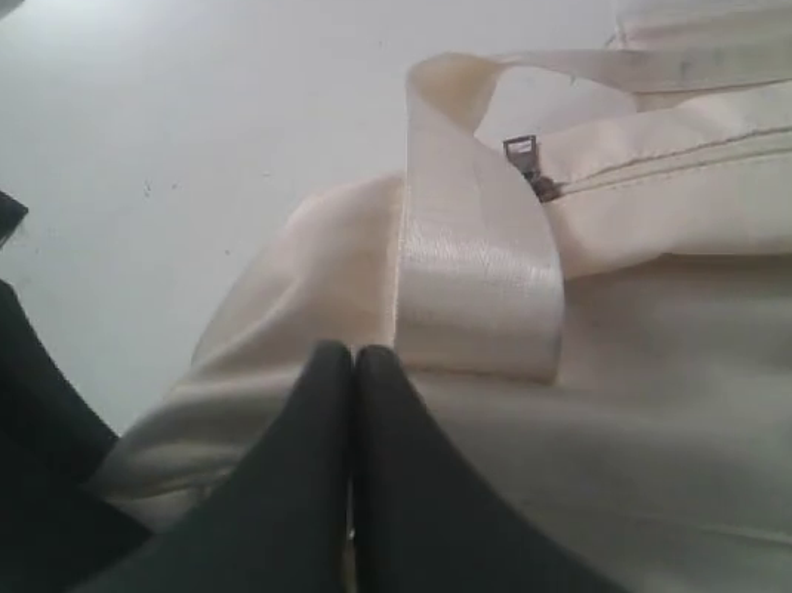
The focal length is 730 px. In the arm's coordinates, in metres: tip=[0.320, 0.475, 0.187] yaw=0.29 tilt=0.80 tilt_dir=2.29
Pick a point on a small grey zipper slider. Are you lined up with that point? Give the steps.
Small grey zipper slider: at (521, 150)
Spot straight below the gripper: (524, 445)
Error right in the image ~ 0.016 m
Error up in the image ~ 0.091 m
Image right, in the arm's axes = (cos(yaw), sin(yaw)) = (cos(0.29), sin(0.29)) = (0.958, 0.286)
Image up, in the arm's axes = (-sin(yaw), cos(yaw)) = (-0.286, 0.958)
Move = error right * image right + error up * image up = 0.016 * (0.958, 0.286) + 0.091 * (-0.286, 0.958) = (-0.011, 0.092) m
Target = tip + move = (0.320, 0.475) + (-0.011, 0.092) = (0.309, 0.567) m
Distance to move = sqrt((-0.011)**2 + 0.092**2) = 0.093 m
Lined up (within 0.02 m)? 0.093 >= 0.02, so no
